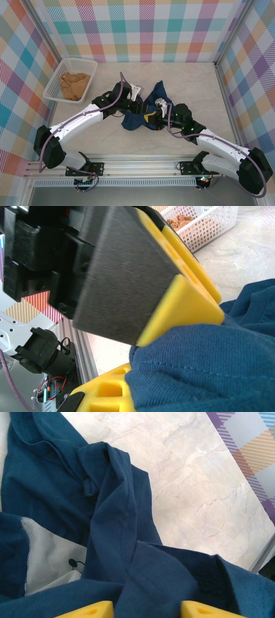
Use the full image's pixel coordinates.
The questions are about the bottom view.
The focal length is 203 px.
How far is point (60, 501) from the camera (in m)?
0.264
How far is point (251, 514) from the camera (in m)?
0.516
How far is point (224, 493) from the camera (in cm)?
48.2
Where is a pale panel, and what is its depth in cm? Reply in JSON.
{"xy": [48, 557], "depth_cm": 23.2}
